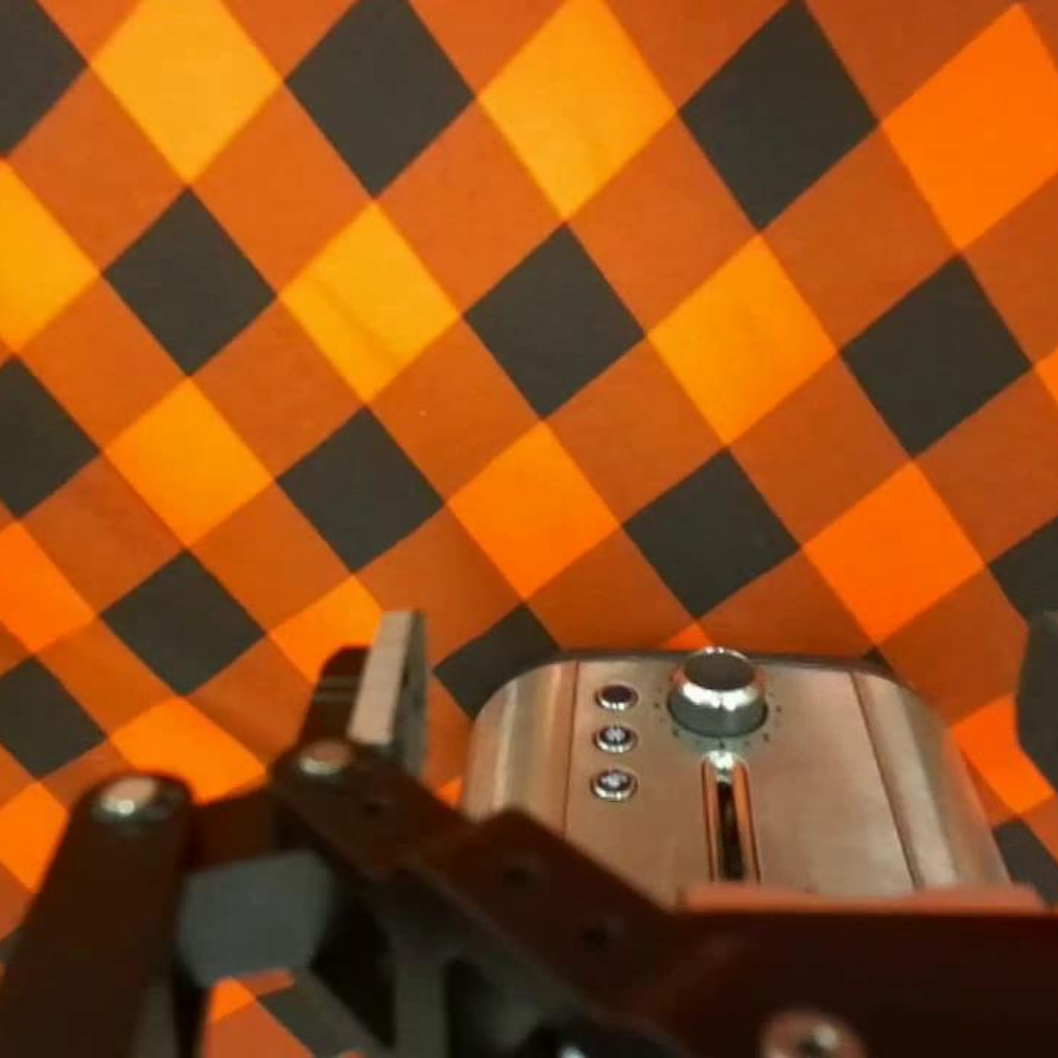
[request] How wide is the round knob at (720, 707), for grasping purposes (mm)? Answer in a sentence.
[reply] Edge to edge, the round knob at (720, 707) spans 24mm.
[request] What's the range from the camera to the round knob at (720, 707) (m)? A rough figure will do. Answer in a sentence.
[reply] The depth of the round knob at (720, 707) is 0.27m.
